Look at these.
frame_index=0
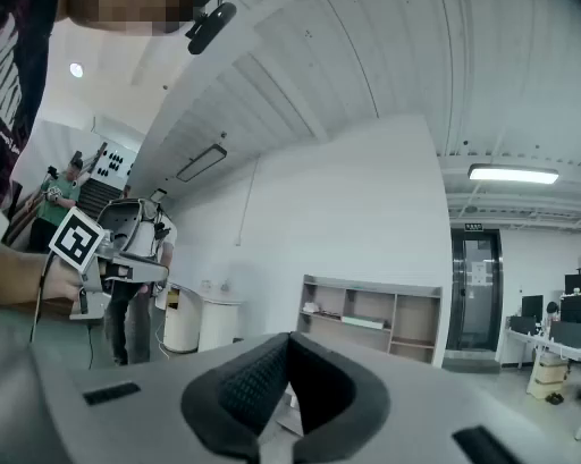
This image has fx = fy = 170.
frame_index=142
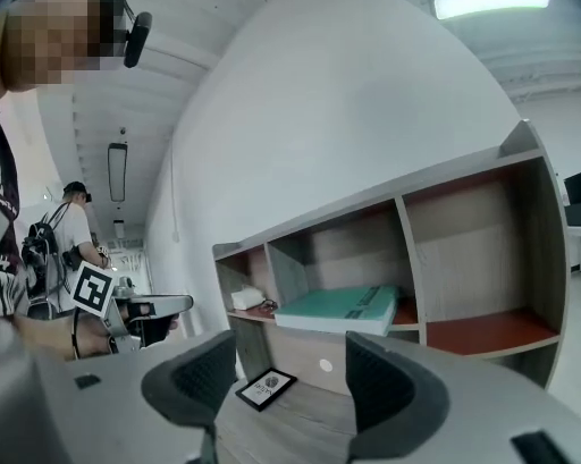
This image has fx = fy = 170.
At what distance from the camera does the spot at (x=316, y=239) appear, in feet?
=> 1.6
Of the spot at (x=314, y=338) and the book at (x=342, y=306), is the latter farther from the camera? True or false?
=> false
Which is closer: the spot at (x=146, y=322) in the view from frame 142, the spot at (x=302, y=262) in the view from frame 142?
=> spot at (x=146, y=322) in the view from frame 142
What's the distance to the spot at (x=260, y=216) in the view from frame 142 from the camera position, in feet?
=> 2.0
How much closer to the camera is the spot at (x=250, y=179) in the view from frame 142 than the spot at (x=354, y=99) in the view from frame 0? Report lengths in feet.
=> 2.2
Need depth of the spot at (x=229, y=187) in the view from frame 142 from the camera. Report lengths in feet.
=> 2.5
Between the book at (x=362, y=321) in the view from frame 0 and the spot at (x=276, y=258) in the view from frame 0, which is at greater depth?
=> spot at (x=276, y=258) in the view from frame 0
